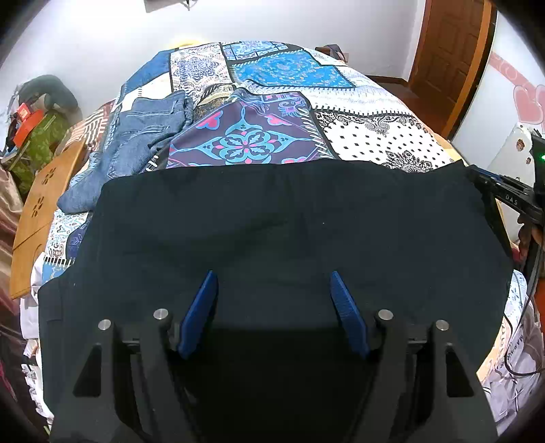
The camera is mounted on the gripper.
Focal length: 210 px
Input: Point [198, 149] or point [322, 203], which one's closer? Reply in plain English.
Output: Point [322, 203], I think.
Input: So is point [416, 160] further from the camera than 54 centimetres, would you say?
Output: No.
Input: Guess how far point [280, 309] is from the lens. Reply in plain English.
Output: The camera is 11.2 centimetres from point [280, 309].
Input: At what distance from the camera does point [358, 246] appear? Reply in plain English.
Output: Roughly 12.7 centimetres.
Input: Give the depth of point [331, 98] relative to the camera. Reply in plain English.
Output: The camera is 30.9 centimetres from point [331, 98].
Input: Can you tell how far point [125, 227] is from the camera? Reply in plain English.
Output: 12.3 centimetres from the camera.
